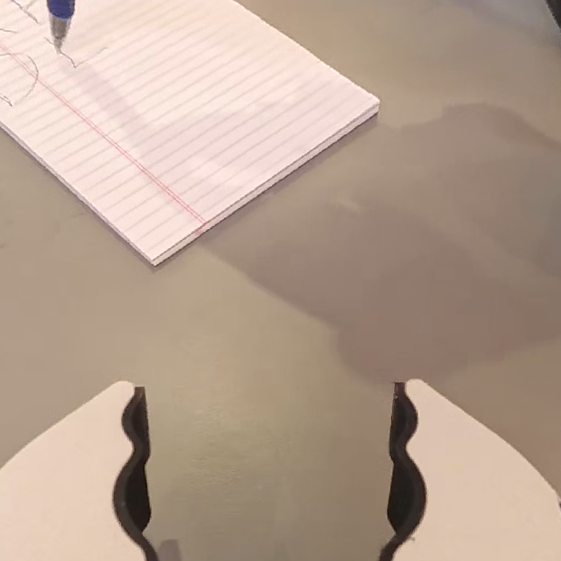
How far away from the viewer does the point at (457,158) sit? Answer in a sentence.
Relative to the camera, the point at (457,158) sits at a depth of 27.1 cm.
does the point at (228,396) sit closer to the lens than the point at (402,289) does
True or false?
True
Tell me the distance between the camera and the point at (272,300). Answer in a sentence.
Along the camera's viewing axis, the point at (272,300) is 22.1 cm out.
